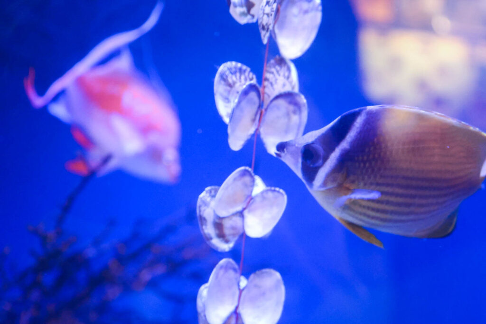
- Let me know the depth of the white shell at [244, 116].
A. 190 millimeters
B. 294 millimeters
C. 123 millimeters
D. 455 millimeters
- A
- What's the end-to-end length of the white shell at [244, 116]?
A. 16 millimeters
B. 35 millimeters
C. 24 millimeters
- B
